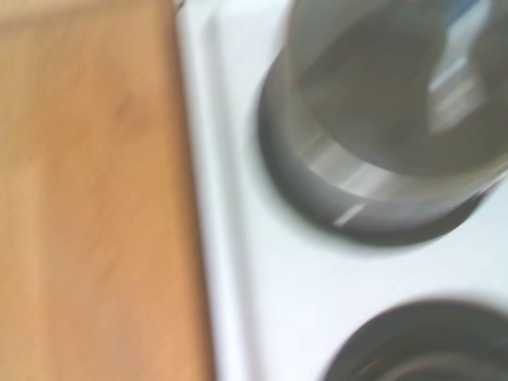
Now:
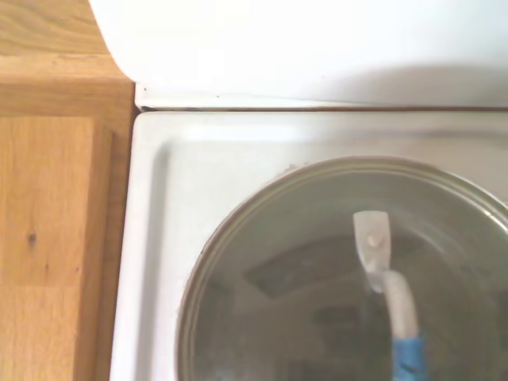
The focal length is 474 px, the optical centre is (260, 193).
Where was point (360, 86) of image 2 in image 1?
out of view
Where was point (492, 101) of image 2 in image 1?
out of view
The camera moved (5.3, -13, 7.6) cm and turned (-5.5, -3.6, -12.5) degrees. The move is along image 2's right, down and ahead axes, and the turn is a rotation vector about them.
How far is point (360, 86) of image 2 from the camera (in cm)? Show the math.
Match in image 1: out of view, so can't triangulate
Depth: about 29.3 cm
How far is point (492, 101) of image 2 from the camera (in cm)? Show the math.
Match in image 1: out of view, so can't triangulate
Depth: about 30.2 cm
